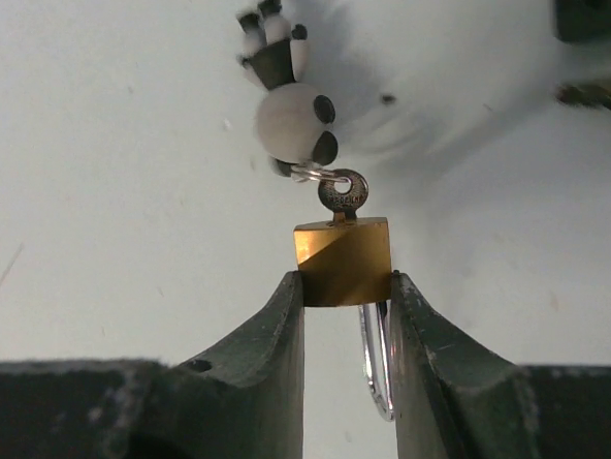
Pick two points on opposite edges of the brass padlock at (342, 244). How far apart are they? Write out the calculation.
Real size ≈ 4.2 cm
Edge pixels: (336, 170), (347, 304)
Apparent size = √((347 − 336)² + (304 − 170)²) = 134 px
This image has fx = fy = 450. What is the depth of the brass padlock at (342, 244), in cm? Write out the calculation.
Depth = focal length × real size ÷ apparent size = 450 × 4.2 ÷ 134 = 14.1 cm
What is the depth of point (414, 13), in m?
0.156
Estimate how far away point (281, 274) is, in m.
0.180
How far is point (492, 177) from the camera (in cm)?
17.0
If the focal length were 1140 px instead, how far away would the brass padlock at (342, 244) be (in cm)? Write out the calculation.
Depth = focal length × real size ÷ apparent size = 1140 × 4.2 ÷ 134 = 35.7 cm
